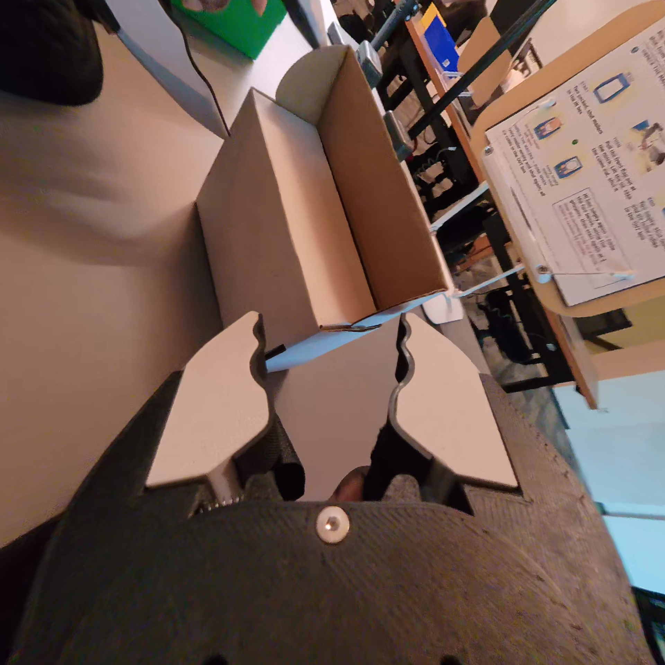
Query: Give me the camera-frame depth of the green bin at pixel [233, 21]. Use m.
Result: Looks like 0.317 meters.
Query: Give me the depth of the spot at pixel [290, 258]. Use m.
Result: Looks like 0.149 meters.
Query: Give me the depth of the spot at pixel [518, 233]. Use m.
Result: Looks like 0.394 meters.
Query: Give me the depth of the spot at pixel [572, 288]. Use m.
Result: Looks like 0.368 meters.
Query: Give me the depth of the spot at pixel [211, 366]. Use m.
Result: Looks like 0.092 meters.
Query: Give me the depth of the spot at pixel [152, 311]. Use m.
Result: Looks like 0.186 meters.
